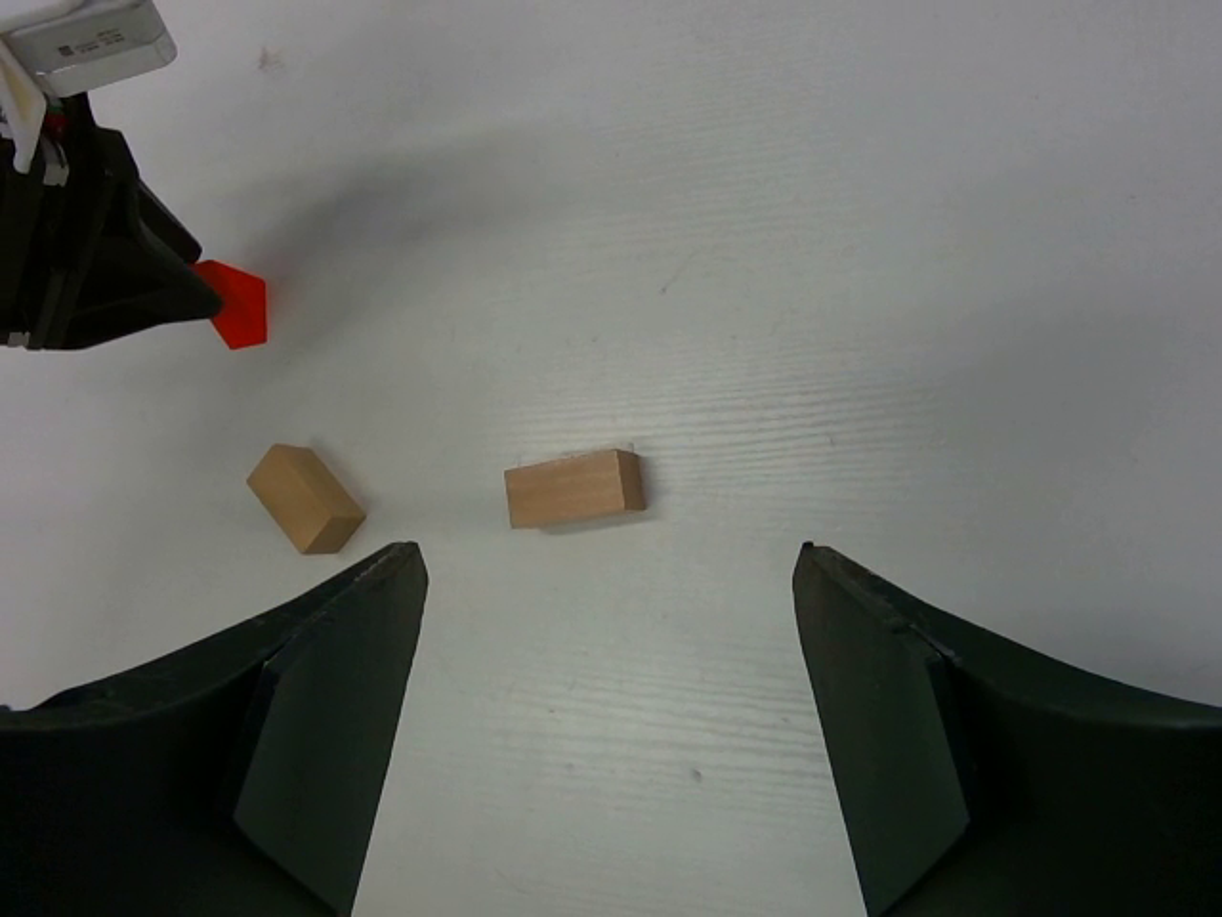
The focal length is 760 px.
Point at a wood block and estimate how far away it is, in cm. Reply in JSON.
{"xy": [291, 482], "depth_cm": 34.4}
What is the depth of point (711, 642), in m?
0.294
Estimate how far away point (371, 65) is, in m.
0.381
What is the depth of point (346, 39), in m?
0.389
